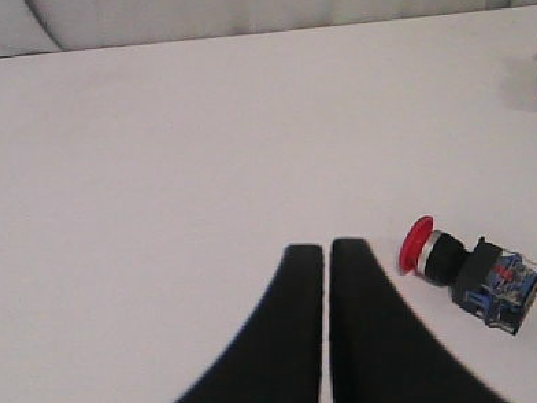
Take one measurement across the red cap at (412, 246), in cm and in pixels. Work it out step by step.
Real size ≈ 3.7 cm
Edges: (401, 271), (427, 215)
Apparent size = √((427 - 401)² + (271 - 215)²) = 62 px
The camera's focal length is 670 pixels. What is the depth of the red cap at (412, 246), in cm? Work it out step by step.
Depth = focal length · real size / apparent size = 670 · 3.7 / 62 = 40.0 cm
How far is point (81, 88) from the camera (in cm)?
59.4
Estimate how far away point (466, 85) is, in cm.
58.7
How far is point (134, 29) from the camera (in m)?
0.641
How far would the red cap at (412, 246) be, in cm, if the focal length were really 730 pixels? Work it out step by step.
Depth = focal length · real size / apparent size = 730 · 3.7 / 62 = 43.6 cm
